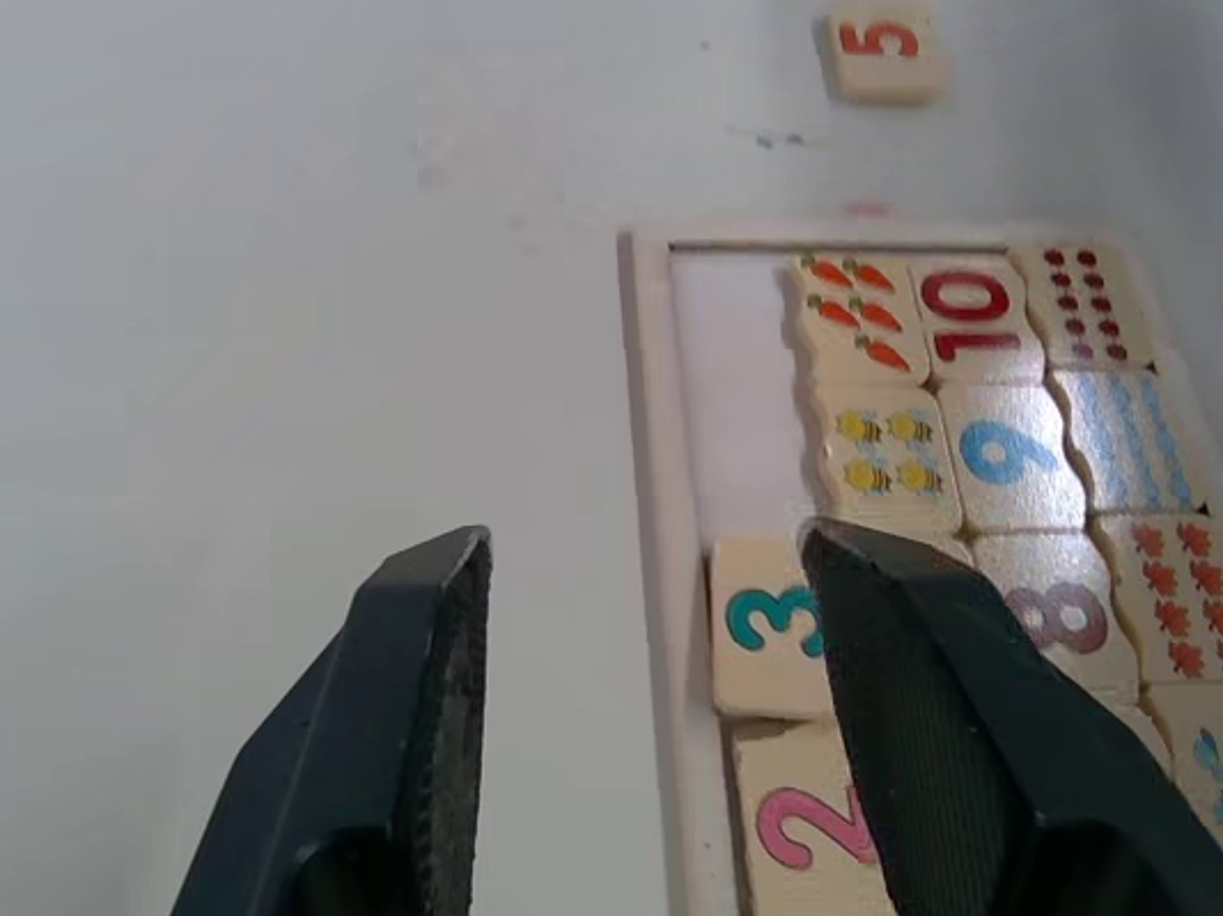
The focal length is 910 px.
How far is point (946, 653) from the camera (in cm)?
6.9
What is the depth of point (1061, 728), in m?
0.062
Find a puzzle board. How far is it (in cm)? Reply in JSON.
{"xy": [1035, 402], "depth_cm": 20.3}
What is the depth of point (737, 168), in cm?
23.3
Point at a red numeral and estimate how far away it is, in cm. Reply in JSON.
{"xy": [1065, 595], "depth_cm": 18.3}
